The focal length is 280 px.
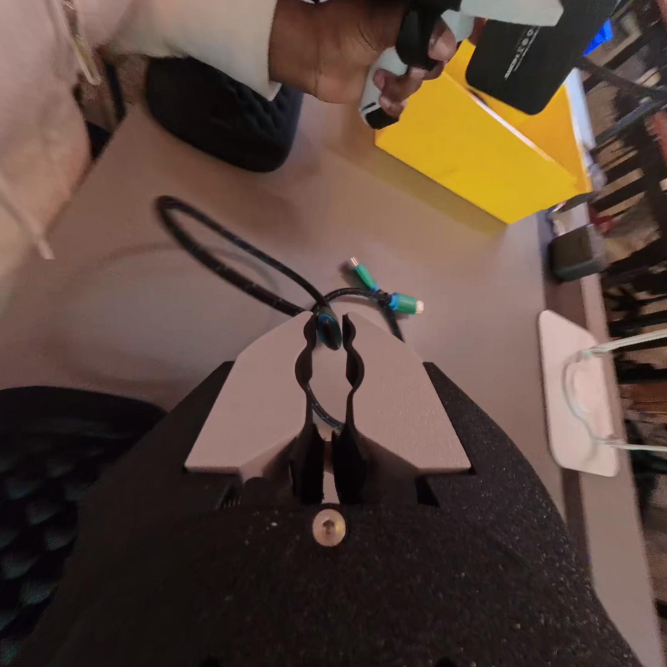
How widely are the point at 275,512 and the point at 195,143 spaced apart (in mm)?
292

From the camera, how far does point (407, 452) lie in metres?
0.067

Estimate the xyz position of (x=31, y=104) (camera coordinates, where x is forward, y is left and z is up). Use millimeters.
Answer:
(152, 162, 123)

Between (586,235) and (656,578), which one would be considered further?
(656,578)

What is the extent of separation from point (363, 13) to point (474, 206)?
1.016 ft

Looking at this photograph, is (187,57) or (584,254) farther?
(584,254)

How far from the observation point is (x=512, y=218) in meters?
0.441

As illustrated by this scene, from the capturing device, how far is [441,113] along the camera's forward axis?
30.2 cm

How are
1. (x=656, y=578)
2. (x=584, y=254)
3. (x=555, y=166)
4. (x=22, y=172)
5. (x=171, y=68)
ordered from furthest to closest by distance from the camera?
1. (x=656, y=578)
2. (x=584, y=254)
3. (x=555, y=166)
4. (x=171, y=68)
5. (x=22, y=172)

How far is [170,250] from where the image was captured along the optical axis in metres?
0.217

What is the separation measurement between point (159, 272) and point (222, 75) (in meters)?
0.192

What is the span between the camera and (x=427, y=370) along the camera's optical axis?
92 mm

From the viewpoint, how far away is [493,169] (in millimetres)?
359

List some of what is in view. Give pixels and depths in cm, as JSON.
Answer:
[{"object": "desk", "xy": [180, 306], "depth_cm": 21.1}, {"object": "green HDMI plug", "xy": [402, 303], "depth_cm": 28.5}]

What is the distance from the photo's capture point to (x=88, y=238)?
195 mm

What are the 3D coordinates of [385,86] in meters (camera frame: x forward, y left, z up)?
(0.227, -0.042, 0.199)

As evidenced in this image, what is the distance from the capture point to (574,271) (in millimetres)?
463

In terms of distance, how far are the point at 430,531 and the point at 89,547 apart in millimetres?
61
